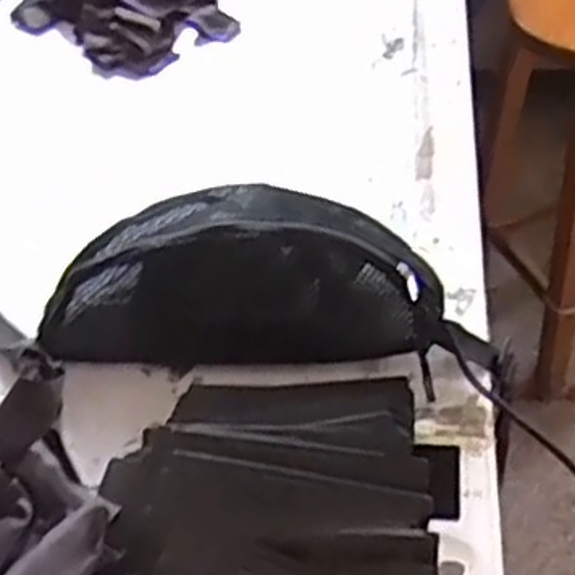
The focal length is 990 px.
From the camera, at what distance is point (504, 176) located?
4.985 ft

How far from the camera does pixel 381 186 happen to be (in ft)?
2.76

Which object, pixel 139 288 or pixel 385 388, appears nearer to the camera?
pixel 385 388

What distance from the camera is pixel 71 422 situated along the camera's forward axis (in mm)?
689

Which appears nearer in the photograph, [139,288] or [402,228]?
[139,288]

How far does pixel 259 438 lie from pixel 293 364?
12.0 centimetres

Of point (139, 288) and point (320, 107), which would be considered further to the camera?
point (320, 107)

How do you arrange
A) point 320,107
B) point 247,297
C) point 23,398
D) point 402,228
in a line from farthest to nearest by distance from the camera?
1. point 320,107
2. point 402,228
3. point 247,297
4. point 23,398

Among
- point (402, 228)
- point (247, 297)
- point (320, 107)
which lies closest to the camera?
point (247, 297)

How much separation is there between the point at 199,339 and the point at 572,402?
3.443 feet

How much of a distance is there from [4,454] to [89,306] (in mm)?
137

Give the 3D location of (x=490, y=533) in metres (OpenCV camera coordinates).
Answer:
(0.121, 0.146, 0.603)

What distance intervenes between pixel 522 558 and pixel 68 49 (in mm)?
950

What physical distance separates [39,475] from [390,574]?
0.22m

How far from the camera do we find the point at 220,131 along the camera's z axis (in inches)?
37.48

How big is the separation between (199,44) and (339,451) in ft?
1.85

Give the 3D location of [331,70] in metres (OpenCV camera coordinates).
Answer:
(0.044, -0.216, 0.968)

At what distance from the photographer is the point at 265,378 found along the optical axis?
0.68m

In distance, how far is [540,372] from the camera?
178.1 centimetres

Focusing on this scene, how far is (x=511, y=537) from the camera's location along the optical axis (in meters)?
1.45

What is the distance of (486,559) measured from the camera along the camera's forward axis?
585 millimetres

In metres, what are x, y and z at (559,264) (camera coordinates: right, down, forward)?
(0.415, -0.036, 1.500)

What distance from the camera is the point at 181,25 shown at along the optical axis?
3.364ft
